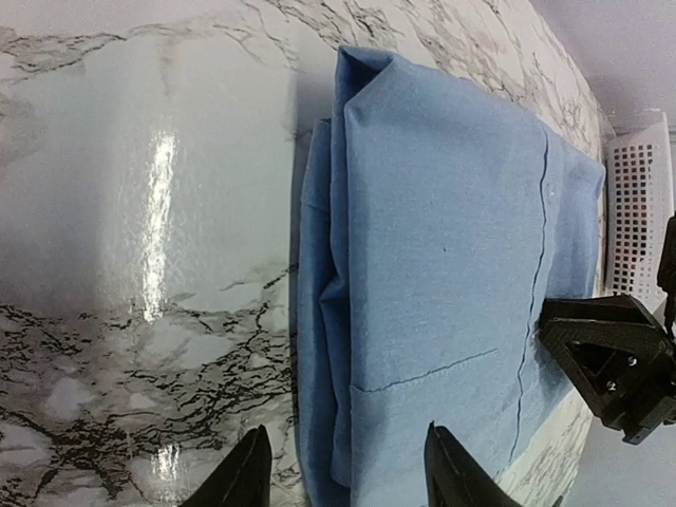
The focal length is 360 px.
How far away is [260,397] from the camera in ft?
0.378

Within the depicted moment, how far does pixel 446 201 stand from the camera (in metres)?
0.123

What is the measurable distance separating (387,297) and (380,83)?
0.063 metres

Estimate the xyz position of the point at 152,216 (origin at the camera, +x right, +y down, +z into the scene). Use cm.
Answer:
(-5.4, -1.3, 9.0)

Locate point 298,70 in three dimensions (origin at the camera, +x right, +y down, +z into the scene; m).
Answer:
(-0.017, -0.068, 0.114)

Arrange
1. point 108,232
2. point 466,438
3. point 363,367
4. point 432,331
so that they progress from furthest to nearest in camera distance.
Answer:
point 466,438
point 432,331
point 363,367
point 108,232

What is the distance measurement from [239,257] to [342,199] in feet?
0.120

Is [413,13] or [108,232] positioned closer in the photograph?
[108,232]

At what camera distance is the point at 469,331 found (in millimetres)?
143

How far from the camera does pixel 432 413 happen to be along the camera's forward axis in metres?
0.133

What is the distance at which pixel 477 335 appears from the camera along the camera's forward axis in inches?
5.84

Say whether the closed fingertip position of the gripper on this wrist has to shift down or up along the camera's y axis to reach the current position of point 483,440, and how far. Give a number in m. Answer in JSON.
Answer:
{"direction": "down", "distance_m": 0.049}

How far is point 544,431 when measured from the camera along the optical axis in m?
0.326

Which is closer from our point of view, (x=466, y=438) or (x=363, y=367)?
(x=363, y=367)

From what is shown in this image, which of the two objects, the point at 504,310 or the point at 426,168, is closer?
the point at 426,168

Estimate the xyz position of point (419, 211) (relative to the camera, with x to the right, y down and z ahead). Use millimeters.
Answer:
(25, -16, 114)

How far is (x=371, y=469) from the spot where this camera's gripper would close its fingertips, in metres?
0.030

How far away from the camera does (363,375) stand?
0.340ft

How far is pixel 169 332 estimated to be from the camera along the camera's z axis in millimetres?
95

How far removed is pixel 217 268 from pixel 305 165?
47 mm

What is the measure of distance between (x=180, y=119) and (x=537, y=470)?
48.2 cm

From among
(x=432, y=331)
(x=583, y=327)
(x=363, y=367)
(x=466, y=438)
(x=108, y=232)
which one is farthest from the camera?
(x=583, y=327)

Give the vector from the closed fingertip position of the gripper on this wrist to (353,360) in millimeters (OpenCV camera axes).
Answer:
(2, -23, 11)

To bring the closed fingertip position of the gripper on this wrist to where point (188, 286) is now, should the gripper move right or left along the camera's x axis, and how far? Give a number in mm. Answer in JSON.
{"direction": "left", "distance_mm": 47}

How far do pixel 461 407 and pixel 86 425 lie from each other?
0.149 m

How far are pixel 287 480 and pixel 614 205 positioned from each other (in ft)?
1.738

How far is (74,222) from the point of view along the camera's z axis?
3.00 inches
